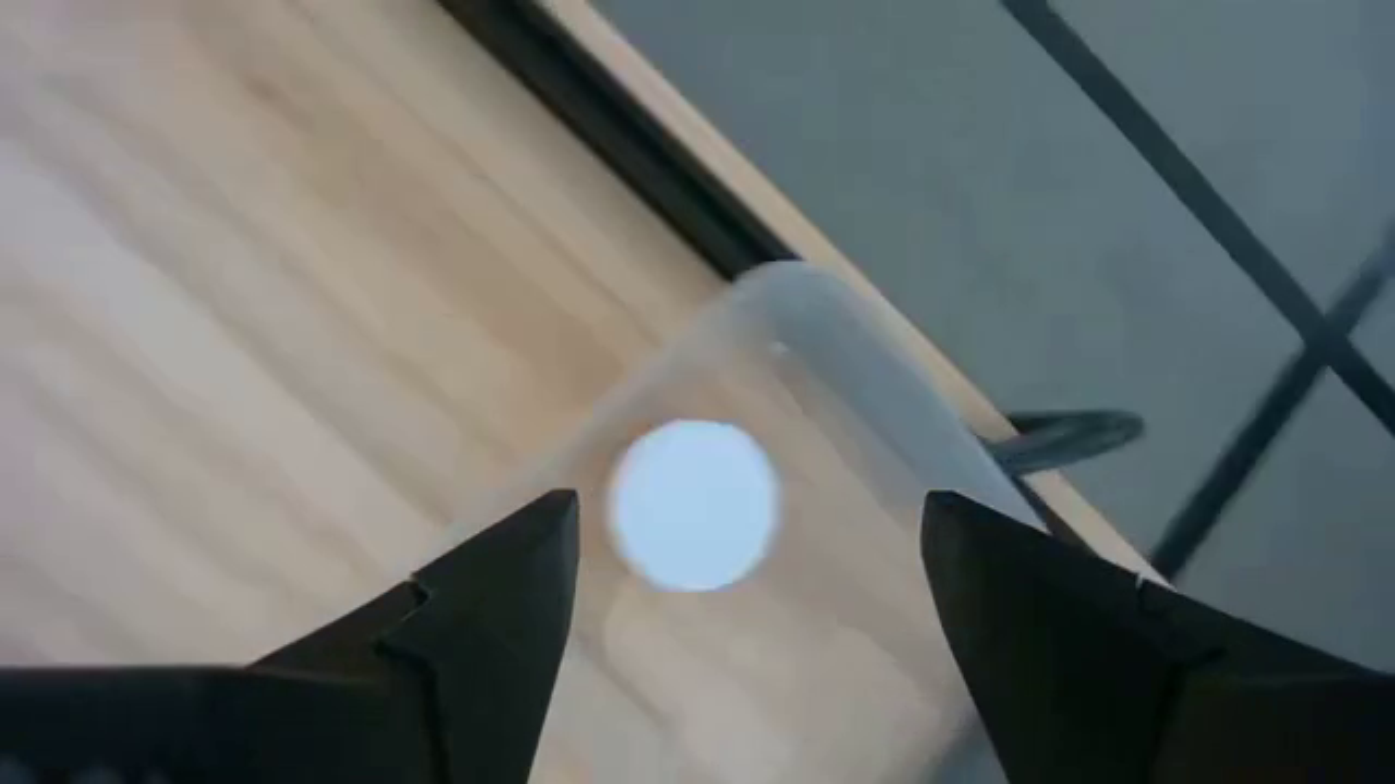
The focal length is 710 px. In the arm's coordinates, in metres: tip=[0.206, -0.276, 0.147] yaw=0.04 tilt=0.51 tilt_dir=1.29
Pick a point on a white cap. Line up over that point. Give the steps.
White cap: at (696, 506)
Going straight down, the gripper lands at: (684, 501)
Offset right in the image ≈ 0.003 m
Offset up in the image ≈ -0.002 m
Image right, in the arm's axes = (cos(yaw), sin(yaw)) = (cos(0.04), sin(0.04)) = (0.999, 0.040)
Image up, in the arm's axes = (-sin(yaw), cos(yaw)) = (-0.040, 0.999)
Move = offset right * image right + offset up * image up = 0.003 * (0.999, 0.040) + (-0.002) * (-0.040, 0.999) = (0.003, -0.002) m
New position = tip + move = (0.206, -0.276) + (0.003, -0.002) = (0.209, -0.278) m
Length of the move = sqrt(0.003^2 + (-0.002)^2) = 0.004 m
Lined up before moving (within 0.02 m)? 0.004 < 0.02, so yes
